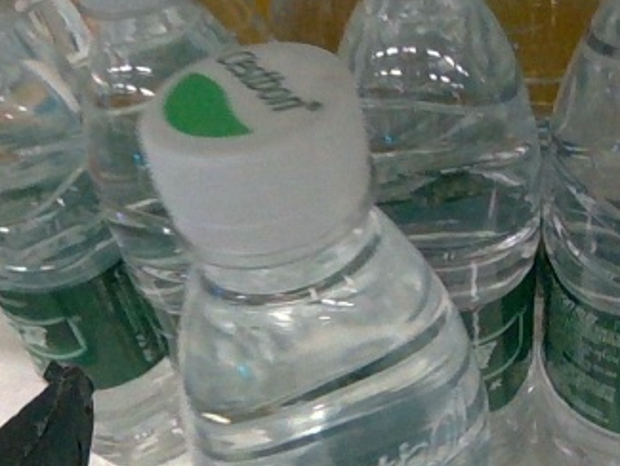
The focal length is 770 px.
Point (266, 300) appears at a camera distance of 0.12 meters.
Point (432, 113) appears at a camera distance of 0.19 meters.
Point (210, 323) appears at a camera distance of 0.13 meters.
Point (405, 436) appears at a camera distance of 0.14 meters.
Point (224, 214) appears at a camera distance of 0.11 meters.
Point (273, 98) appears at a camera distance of 0.11 meters.
